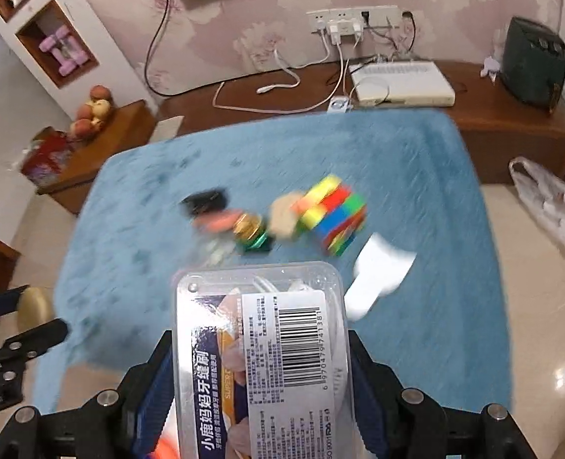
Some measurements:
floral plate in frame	No.
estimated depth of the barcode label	8.3 centimetres.
